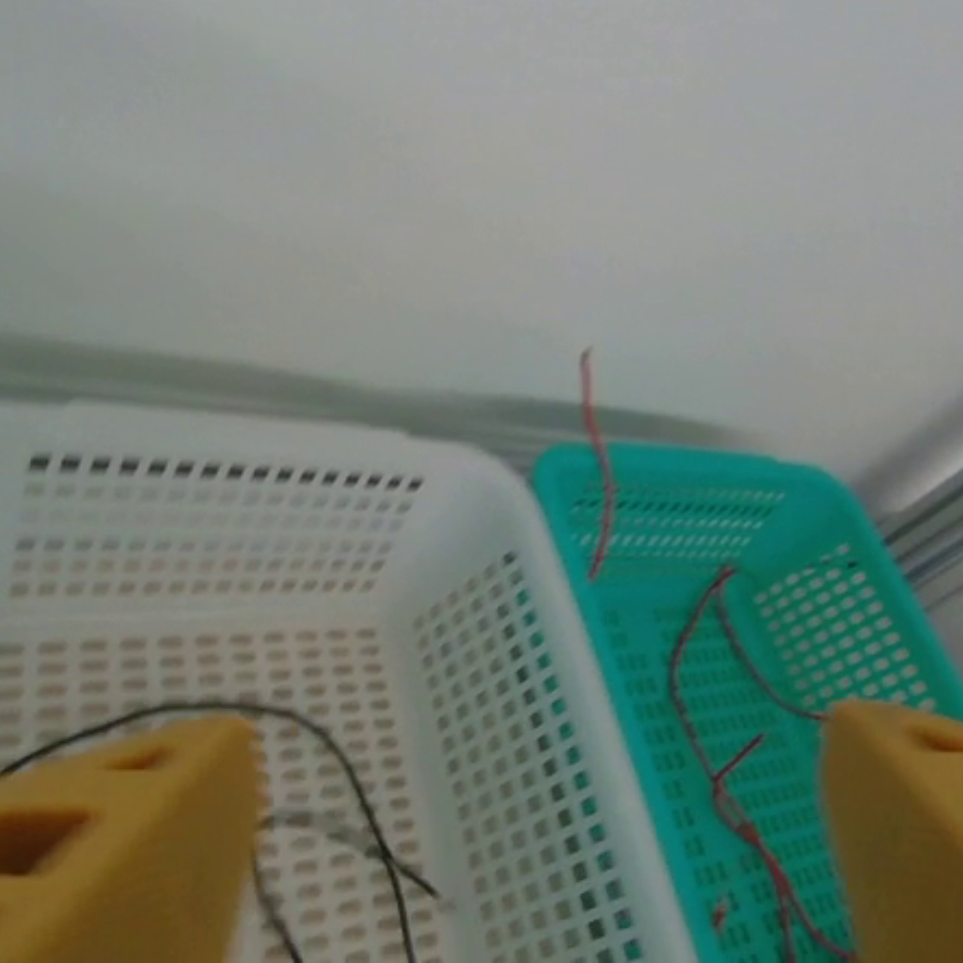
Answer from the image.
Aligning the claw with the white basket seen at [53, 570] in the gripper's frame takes 19.9 cm to the left and 13.2 cm down.
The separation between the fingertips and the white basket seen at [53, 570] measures 32.4 cm.
